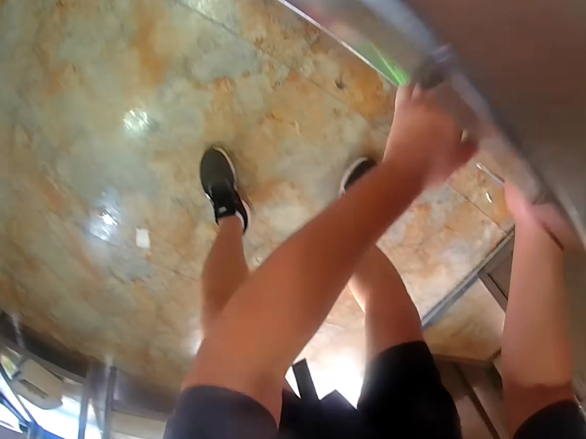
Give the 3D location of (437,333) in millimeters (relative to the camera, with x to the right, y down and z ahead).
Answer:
(847, 705, 1676)

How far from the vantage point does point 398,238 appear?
1137mm

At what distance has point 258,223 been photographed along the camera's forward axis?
3.282ft

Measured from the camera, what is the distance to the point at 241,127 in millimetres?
857

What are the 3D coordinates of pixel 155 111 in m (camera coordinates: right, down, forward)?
(-0.408, -0.297, 0.805)

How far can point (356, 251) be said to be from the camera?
28.8 centimetres

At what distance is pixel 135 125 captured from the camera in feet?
2.644

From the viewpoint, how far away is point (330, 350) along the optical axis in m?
1.552

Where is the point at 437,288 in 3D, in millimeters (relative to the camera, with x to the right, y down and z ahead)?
(648, 319, 1307)

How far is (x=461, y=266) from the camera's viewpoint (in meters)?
1.291

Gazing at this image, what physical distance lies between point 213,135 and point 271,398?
0.757 m

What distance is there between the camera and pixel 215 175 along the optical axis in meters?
0.879

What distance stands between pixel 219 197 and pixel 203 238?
0.228 metres

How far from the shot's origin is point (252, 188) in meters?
0.949
